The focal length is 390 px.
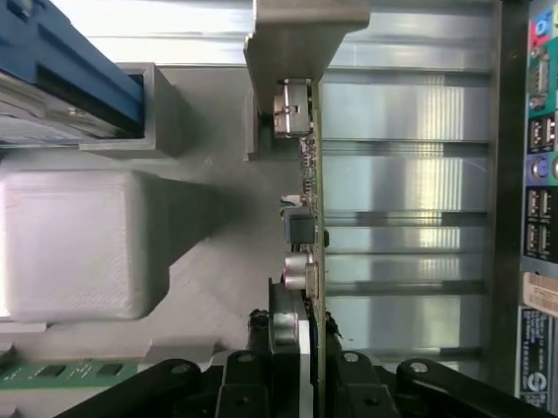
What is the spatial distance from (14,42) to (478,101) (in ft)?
0.721

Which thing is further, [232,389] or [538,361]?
[538,361]

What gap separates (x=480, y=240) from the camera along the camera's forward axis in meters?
0.223

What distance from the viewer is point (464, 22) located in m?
0.217

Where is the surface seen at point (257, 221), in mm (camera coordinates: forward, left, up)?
(213, 12, -7)

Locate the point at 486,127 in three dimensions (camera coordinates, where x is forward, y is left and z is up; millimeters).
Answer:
(220, -117, 46)

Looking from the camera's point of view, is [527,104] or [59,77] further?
[527,104]

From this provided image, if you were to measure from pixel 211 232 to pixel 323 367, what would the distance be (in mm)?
115

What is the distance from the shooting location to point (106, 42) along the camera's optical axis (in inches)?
8.18

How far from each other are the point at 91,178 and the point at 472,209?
21.0 cm

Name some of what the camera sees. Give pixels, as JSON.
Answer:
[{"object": "gpu", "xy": [312, 187]}]

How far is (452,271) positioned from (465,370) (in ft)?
0.192

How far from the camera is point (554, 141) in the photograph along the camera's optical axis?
18.4 cm

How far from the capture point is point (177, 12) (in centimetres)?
20.9

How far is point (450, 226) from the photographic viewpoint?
0.223m

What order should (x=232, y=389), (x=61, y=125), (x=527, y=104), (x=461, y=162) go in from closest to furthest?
(x=232, y=389) < (x=61, y=125) < (x=527, y=104) < (x=461, y=162)

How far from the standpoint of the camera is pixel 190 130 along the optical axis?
0.209 metres

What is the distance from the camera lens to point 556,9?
184mm
